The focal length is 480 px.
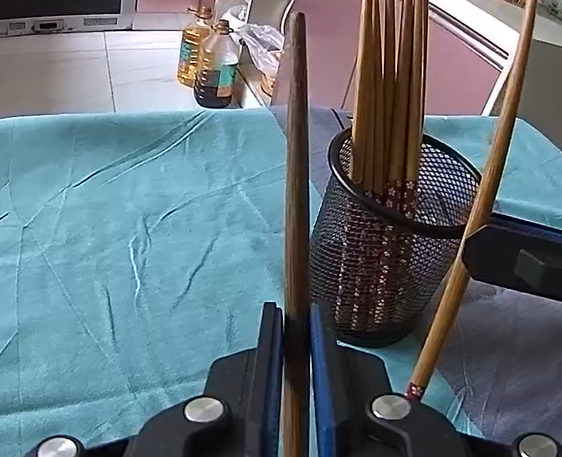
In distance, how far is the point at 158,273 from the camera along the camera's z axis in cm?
28.2

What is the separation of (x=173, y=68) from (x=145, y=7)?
0.497m

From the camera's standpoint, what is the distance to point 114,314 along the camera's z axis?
25.4 cm

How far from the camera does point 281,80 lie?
1535 mm

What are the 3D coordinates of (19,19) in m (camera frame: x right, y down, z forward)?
(-1.317, -1.015, 1.961)

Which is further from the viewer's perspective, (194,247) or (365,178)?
(194,247)

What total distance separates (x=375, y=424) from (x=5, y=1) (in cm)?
251.7

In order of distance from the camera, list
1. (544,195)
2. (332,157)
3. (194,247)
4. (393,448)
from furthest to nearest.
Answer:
(544,195)
(194,247)
(332,157)
(393,448)

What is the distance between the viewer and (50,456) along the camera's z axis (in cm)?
6.7

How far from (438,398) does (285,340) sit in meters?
0.178

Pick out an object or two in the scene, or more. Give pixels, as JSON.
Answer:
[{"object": "dark chopstick", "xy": [296, 189]}]

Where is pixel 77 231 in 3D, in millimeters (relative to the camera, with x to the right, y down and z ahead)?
(-131, 3, 289)

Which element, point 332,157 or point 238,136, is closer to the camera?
point 332,157

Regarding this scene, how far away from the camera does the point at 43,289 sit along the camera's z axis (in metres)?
0.251

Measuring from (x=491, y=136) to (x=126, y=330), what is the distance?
45.6 centimetres

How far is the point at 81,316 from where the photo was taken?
0.808 ft

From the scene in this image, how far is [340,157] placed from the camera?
9.89 inches

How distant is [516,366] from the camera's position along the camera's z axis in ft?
0.917
